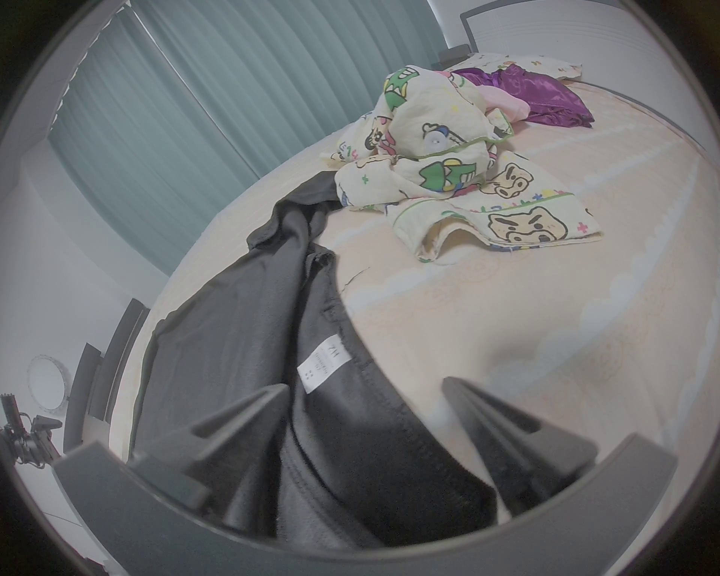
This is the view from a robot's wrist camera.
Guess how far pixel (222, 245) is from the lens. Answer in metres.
0.397 m
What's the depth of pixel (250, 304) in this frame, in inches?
6.9 in
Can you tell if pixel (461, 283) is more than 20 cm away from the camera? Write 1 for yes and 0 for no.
0
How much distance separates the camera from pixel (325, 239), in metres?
0.187 m
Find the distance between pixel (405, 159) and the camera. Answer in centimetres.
13.2 cm
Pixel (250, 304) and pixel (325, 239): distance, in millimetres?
98 mm
